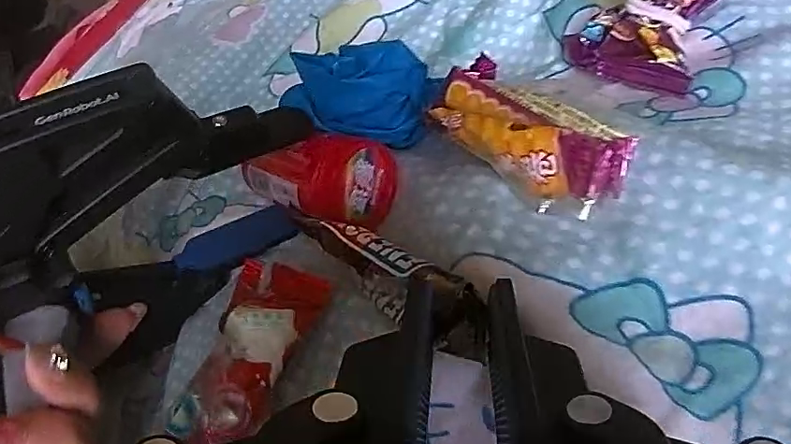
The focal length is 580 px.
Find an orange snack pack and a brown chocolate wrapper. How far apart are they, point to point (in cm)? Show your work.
Orange snack pack: pixel (525, 140), depth ~ 15.4 cm
Brown chocolate wrapper: pixel (389, 257), depth ~ 14.8 cm
Difference across the image ~ 4.7 cm
Depth difference = 15.4 - 14.8 = 0.6 cm
Distance = sqrt(difference across the image**2 + depth difference**2) = sqrt(4.7**2 + 0.6**2) = 4.7 cm
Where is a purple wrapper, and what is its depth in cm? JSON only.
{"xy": [661, 19], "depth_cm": 20.3}
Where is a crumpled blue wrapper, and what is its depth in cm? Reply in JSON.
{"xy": [366, 89], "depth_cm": 19.1}
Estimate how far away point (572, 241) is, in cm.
14.4
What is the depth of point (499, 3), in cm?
26.3
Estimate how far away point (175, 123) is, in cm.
16.1
